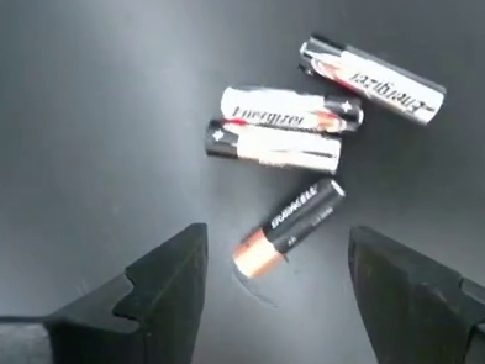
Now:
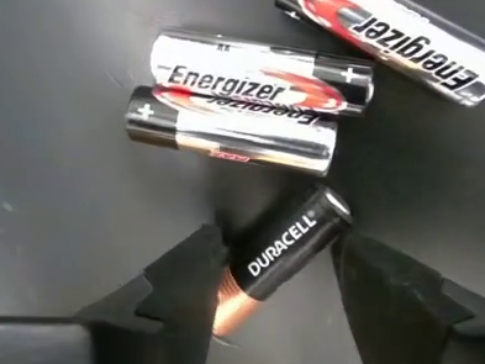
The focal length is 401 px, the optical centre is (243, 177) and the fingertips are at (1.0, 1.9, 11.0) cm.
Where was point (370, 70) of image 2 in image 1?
[359, 103]
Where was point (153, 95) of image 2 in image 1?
[222, 125]
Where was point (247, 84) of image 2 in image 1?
[282, 116]
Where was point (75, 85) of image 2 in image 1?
[171, 122]
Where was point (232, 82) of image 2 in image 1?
[272, 115]
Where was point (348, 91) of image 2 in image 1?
[346, 118]
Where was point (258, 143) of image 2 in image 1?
[290, 154]
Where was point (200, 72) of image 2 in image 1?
[252, 109]
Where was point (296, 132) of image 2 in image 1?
[314, 146]
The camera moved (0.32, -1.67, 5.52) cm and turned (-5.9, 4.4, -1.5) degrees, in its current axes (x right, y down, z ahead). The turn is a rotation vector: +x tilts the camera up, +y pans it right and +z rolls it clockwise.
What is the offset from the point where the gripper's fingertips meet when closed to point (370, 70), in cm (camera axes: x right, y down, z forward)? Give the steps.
Same point in image 1: (359, 103)
Lens distortion: small
With the camera's turn undone = (359, 103) rotated by (5.9, -4.4, 1.5) degrees = (331, 64)
Parallax in x = 331 − 370 = -39 px
Pixels from centre = 331 − 243 = 88 px
Depth = (focal length × move right − pixels from centre × move ahead) / parallax = (401 × 0.32 − 88 × 5.52) / (-39) = (128.32 − 485.76) / (-39) = -357.44 / (-39) = 9.2 cm
Right of the camera = (x − centre x) × depth / focal length = (370 − 243) × 9.2 / 401 = 2.9 cm
Down from the camera = (y − centre y) × depth / focal length = (70 − 177) × 9.2 / 401 = -2.5 cm
From the fingertips = (right, down, depth) − fingertips = (2.9, -2.5, 9.2) − (1.0, 1.9, 11.0) = (1.9, -4.4, -1.8) cm
Would closing now pinch that exact spot? no
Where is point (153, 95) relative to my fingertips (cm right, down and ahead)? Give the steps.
Same point in image 1: (222, 125)
Lens distortion: small
With the camera's turn undone = (222, 125) rotated by (5.9, -4.4, 1.5) degrees = (192, 81)
Parallax in x = 192 − 153 = 39 px
Pixels from centre = 192 − 243 = -51 px
Depth = (focal length × move right − pixels from centre × move ahead) / parallax = (401 × 0.32 − (-51) × 5.52) / 39 = (128.32 − (-281.52)) / 39 = 409.84 / 39 = 10.5 cm
Right of the camera = (x − centre x) × depth / focal length = (153 − 243) × 10.5 / 401 = -2.4 cm
Down from the camera = (y − centre y) × depth / focal length = (95 − 177) × 10.5 / 401 = -2.1 cm
From the fingertips = (right, down, depth) − fingertips = (-2.4, -2.1, 10.5) − (1.0, 1.9, 11.0) = (-3.4, -4.0, -0.5) cm
Would closing now pinch that exact spot? no
